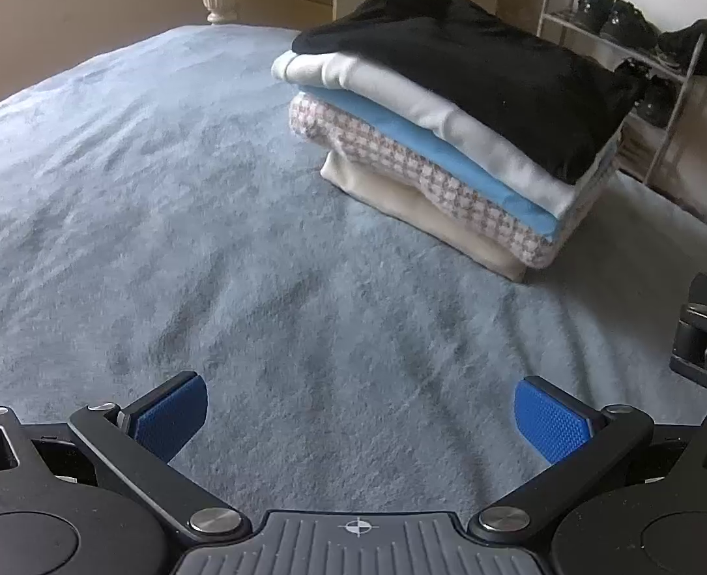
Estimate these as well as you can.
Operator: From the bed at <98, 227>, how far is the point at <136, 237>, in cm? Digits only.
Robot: 5
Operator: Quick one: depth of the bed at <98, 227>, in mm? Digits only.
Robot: 430
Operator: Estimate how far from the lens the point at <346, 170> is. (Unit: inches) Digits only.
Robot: 18
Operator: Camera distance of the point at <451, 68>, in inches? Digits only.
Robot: 13
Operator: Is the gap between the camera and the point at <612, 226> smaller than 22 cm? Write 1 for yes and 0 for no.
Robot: 0
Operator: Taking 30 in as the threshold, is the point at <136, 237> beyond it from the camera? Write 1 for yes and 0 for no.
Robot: 0
